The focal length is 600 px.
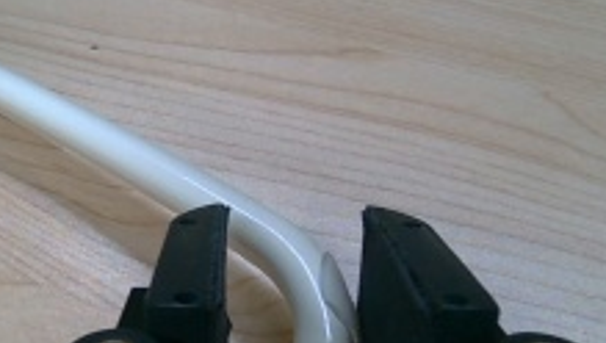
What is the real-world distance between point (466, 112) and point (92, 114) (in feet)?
0.310

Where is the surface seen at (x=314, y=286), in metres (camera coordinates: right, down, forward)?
(0.002, 0.020, 0.105)

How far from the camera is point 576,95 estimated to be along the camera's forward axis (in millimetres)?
166

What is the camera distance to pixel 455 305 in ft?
0.244

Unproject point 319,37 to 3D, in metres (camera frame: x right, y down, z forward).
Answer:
(0.004, -0.038, 0.178)

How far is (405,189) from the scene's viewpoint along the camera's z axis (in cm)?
14.9

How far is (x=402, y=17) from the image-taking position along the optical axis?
7.18 inches

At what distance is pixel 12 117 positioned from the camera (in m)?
0.148

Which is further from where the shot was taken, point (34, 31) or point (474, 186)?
point (34, 31)

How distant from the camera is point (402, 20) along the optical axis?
18.1 centimetres

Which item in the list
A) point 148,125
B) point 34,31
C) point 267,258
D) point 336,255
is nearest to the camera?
point 267,258

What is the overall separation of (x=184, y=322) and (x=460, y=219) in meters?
0.091

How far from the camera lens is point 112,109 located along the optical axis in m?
0.163

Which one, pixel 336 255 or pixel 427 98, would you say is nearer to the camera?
pixel 336 255

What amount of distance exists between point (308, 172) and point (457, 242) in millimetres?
39

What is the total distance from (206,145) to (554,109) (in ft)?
0.297

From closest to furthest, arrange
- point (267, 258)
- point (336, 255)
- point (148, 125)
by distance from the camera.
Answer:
point (267, 258) → point (336, 255) → point (148, 125)

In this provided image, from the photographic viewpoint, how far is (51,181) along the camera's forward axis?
0.491ft

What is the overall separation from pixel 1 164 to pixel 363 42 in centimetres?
10.5

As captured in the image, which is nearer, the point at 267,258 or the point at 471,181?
the point at 267,258

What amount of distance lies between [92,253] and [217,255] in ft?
0.226

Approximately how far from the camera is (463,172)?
0.499 ft

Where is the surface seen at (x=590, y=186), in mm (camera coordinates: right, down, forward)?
(68, 4, 150)
